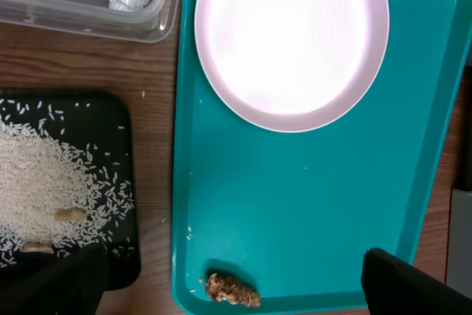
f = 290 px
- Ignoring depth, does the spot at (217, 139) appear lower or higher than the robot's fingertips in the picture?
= Higher.
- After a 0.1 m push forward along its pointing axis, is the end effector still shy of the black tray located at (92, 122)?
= Yes.
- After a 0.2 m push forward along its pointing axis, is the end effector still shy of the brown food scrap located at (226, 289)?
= No.
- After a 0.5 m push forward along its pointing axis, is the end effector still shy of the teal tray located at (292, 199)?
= No.
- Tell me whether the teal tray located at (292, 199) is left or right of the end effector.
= right
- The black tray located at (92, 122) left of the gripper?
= Yes.
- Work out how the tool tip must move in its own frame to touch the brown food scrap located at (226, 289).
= Left 0.009 m, down 0.190 m, forward 0.142 m.
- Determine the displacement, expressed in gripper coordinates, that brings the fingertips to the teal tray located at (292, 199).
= Right 0.064 m, down 0.111 m, forward 0.197 m.
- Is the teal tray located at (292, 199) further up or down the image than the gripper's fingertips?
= Up.
